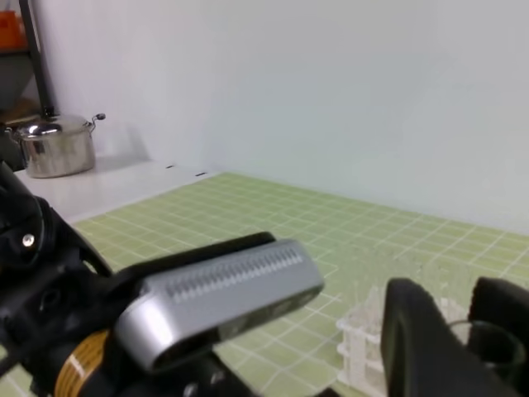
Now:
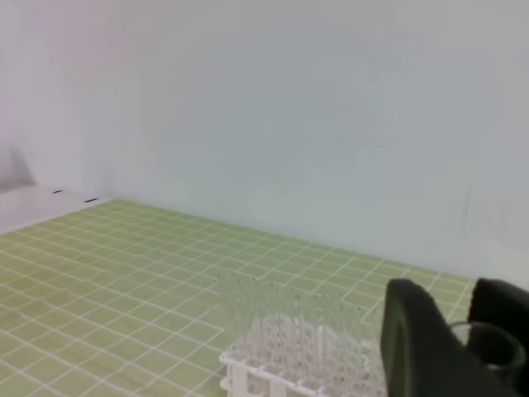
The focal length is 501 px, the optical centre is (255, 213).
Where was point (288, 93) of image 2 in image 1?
[399, 57]
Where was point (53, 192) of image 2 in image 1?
[166, 167]
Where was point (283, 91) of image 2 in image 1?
[394, 55]
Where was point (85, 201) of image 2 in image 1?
[196, 175]
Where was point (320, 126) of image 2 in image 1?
[434, 90]
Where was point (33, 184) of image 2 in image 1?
[149, 160]
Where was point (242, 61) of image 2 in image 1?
[350, 27]
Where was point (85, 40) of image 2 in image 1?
[194, 19]
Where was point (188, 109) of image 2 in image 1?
[294, 81]
